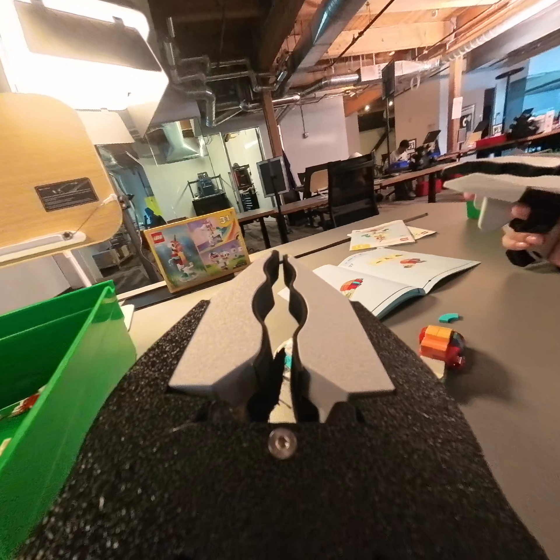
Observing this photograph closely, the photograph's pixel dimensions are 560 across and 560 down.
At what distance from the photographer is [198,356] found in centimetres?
7.3

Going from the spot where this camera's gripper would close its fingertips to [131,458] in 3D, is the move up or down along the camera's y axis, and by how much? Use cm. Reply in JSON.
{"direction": "down", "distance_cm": 5.3}

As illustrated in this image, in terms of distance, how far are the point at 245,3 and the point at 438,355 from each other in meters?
4.83

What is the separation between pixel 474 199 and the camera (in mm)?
290

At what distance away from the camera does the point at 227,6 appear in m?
3.11

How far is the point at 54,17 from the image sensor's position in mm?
332

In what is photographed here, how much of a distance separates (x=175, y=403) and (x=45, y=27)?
54.9 cm

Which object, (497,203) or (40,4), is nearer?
(497,203)

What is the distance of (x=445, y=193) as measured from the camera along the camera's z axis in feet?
15.78

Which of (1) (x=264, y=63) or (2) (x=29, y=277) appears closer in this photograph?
(2) (x=29, y=277)

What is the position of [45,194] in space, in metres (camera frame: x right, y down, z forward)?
(-0.354, -0.128, 0.355)

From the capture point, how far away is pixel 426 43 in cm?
490.9

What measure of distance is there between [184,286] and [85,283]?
171 millimetres

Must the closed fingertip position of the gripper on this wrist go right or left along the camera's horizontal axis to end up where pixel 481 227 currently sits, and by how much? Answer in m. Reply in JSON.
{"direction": "right", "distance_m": 0.228}

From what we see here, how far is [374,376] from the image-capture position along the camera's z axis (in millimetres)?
67

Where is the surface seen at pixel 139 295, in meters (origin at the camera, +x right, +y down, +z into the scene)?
(-0.336, 0.036, 0.563)

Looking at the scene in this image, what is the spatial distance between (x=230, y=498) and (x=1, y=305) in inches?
177.56

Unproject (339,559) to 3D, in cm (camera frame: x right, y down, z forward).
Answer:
(0.9, 4.4, 3.7)

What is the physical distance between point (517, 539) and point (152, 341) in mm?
380

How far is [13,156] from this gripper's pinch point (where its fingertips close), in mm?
464

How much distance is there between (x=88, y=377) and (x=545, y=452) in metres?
0.27

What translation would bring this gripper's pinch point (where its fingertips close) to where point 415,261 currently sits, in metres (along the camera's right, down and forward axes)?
(0.215, -0.014, 0.221)

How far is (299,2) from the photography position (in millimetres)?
2839

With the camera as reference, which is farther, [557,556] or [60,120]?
[60,120]

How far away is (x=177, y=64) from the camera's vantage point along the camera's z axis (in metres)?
3.52

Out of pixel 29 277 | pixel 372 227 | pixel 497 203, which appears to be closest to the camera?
pixel 497 203

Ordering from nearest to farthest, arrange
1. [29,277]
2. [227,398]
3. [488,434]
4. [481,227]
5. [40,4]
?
[227,398] → [488,434] → [481,227] → [40,4] → [29,277]
